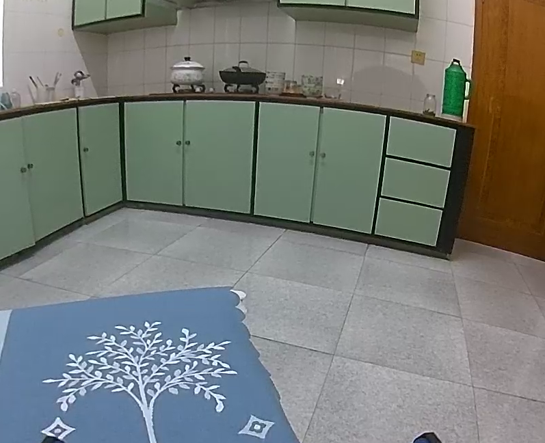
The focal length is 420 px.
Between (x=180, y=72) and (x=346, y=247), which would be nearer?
(x=346, y=247)

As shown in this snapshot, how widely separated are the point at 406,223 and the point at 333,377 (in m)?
1.294

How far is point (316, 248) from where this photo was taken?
7.303 feet

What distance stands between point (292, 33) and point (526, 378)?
243.3cm

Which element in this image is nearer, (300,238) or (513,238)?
(300,238)

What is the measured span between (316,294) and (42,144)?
1597 mm

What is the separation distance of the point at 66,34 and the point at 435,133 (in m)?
2.532

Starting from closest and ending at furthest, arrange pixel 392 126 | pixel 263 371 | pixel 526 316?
pixel 263 371 → pixel 526 316 → pixel 392 126

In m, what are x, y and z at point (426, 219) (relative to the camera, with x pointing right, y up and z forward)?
(0.850, 0.042, 2.226)

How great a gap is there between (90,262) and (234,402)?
173.7cm

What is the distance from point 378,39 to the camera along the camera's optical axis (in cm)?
252.4

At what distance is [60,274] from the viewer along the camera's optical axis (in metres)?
1.751

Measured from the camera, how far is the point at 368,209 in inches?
91.24

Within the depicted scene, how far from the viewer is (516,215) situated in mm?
2537

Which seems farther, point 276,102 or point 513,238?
point 513,238

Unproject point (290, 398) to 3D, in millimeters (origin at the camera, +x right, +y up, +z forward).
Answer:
(57, -492, 1095)

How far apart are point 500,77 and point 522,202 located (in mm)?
840

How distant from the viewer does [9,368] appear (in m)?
0.392

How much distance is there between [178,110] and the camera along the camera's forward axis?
2.495 metres

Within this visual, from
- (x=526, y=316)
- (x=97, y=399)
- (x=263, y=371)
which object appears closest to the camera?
(x=97, y=399)

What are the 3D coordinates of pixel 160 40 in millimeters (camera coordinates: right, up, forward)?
(-805, 1423, 2926)

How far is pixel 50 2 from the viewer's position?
2378 millimetres

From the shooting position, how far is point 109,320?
51.1 cm
